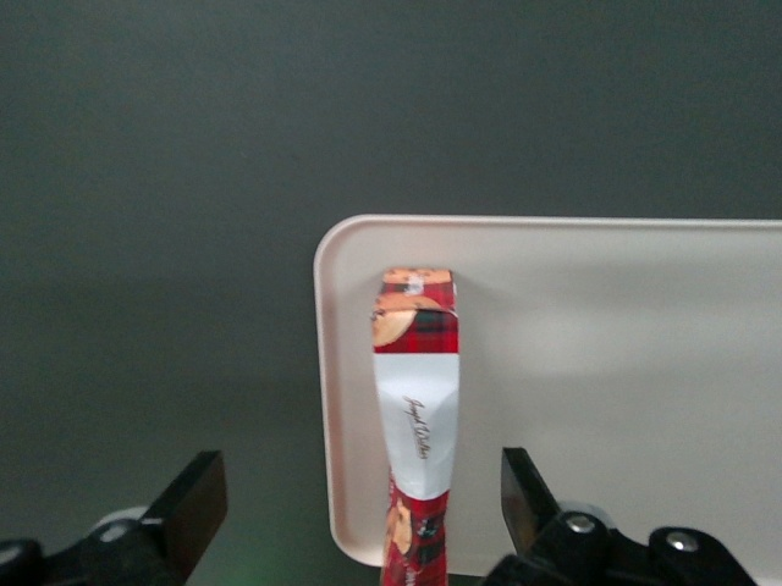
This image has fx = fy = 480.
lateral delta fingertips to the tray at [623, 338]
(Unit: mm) right: 148 mm
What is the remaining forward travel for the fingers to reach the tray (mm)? about 118 mm
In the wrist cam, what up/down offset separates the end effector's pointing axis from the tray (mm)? up: 9 mm
